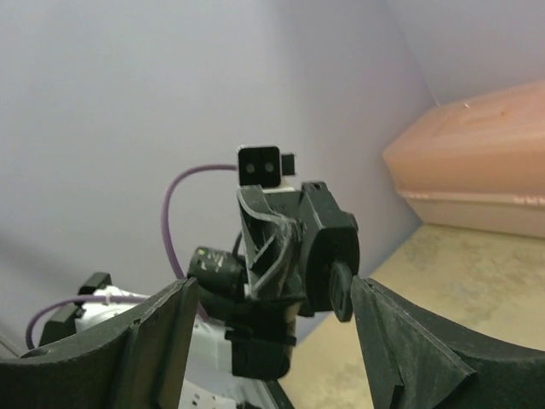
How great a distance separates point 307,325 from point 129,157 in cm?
52.2

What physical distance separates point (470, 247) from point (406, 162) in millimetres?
211

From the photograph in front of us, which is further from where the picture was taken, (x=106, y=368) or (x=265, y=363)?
(x=265, y=363)

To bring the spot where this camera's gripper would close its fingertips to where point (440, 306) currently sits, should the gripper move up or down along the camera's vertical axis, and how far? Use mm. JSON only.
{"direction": "down", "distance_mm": 153}

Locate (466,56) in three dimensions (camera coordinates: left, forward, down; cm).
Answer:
(-39.8, 74.9, -30.3)

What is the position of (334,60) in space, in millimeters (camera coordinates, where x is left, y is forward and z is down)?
(-135, 806, -313)

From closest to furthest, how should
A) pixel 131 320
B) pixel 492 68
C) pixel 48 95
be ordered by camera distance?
1. pixel 131 320
2. pixel 48 95
3. pixel 492 68

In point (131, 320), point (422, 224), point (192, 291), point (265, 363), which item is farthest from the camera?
point (422, 224)

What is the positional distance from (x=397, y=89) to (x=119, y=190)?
2.131 feet

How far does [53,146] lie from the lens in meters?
0.66

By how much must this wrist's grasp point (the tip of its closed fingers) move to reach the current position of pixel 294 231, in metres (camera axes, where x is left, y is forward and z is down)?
(-0.012, 0.081, -0.012)

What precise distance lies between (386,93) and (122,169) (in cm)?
59.9

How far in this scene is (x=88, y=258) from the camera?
0.70 m

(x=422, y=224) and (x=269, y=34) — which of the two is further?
(x=422, y=224)

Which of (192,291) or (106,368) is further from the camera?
(192,291)

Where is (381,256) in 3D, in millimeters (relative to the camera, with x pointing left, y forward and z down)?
(-267, 894, 125)

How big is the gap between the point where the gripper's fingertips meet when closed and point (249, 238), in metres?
0.16

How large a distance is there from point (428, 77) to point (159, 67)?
0.61 meters

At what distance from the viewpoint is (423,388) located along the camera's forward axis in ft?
0.27

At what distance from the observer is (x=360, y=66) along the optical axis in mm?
827

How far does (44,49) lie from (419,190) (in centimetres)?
75.9

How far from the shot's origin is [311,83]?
0.80 metres

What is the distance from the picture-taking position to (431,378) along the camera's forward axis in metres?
0.08

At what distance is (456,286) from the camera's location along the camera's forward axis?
0.66 meters

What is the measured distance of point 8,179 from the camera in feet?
2.10

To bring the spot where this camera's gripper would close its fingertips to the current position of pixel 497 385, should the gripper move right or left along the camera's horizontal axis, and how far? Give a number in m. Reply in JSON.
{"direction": "right", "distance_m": 0.032}

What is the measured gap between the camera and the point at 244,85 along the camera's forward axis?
75.2cm
